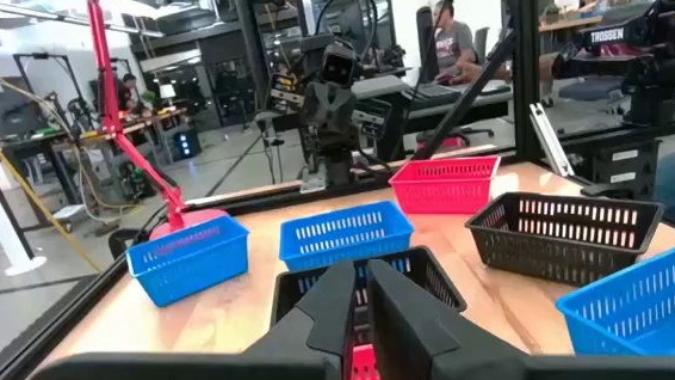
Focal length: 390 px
What depth would a depth sensor at the camera report for the red basket at (440, 185)? The red basket at (440, 185) is at a depth of 567mm.
Give an estimate of the distance between the red basket at (440, 185) and the black basket at (527, 222). From the red basket at (440, 185) to the black basket at (527, 222) it is 137mm.
Across, is the red basket at (440, 185) bigger than 60mm? yes
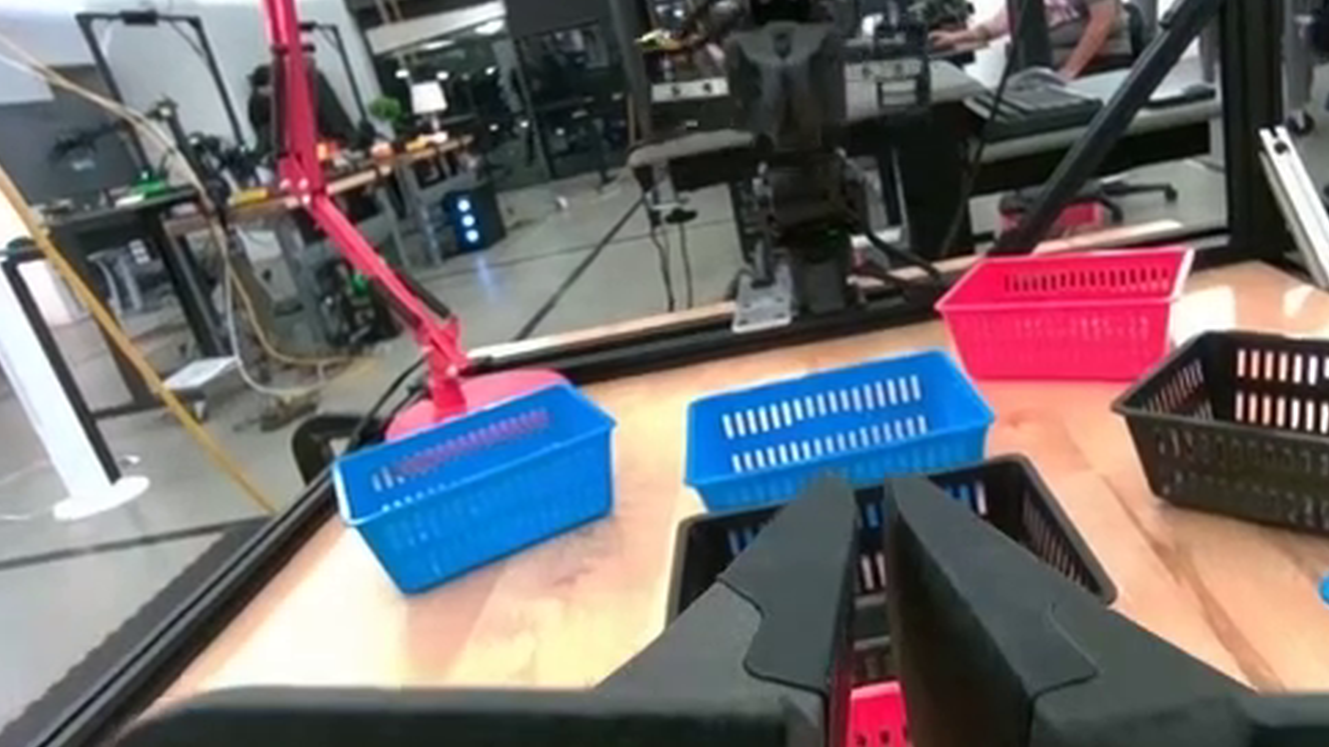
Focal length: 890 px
What depth would a depth sensor at the camera report for the red basket at (1058, 317)? The red basket at (1058, 317) is at a depth of 568mm.
Give an estimate of the distance between the blue basket at (490, 481) and the red basket at (1058, 317). From the blue basket at (490, 481) to the red basket at (1058, 317) it is 359mm.
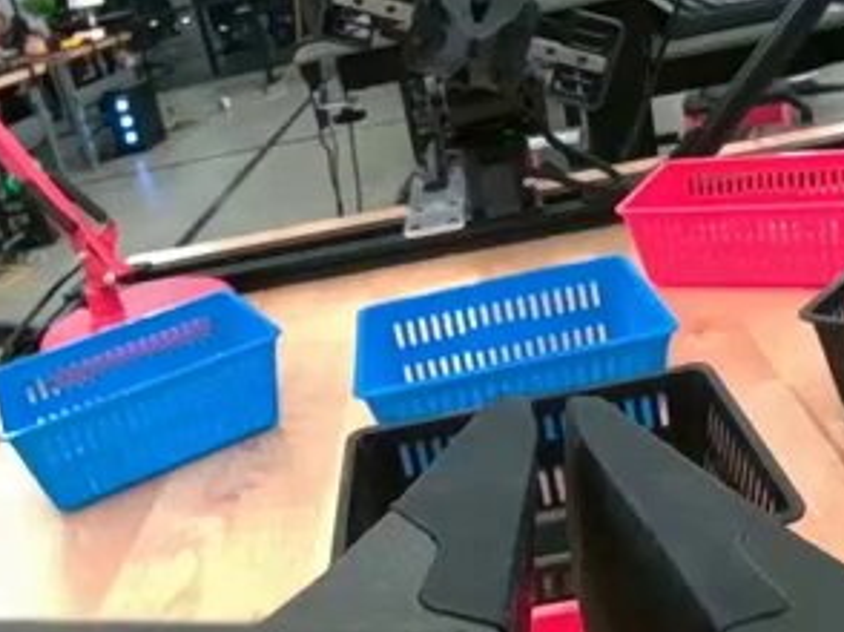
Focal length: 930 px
What depth would a depth sensor at the camera report for the red basket at (742, 219)? The red basket at (742, 219) is at a depth of 567mm.
Give an estimate of the distance between the blue basket at (116, 406) and the red basket at (742, 219). From the blue basket at (116, 406) to the red basket at (742, 219) it is 375mm.
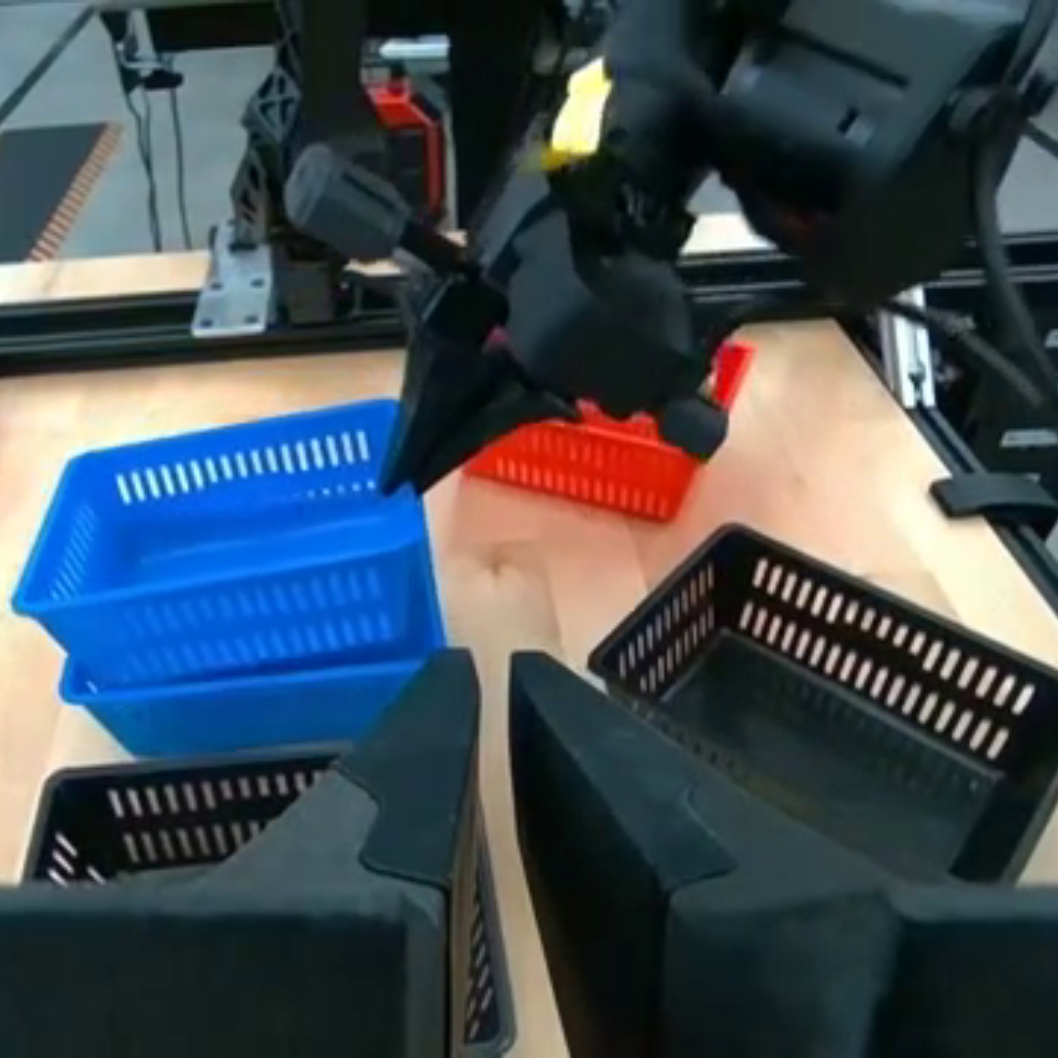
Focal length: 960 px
What depth would a depth sensor at the camera report for the black basket at (886, 724)? The black basket at (886, 724) is at a depth of 401mm.
Give an estimate of the distance between the black basket at (886, 724) and the top blue basket at (180, 509). From the black basket at (886, 724) to the top blue basket at (180, 509) it is 326mm.
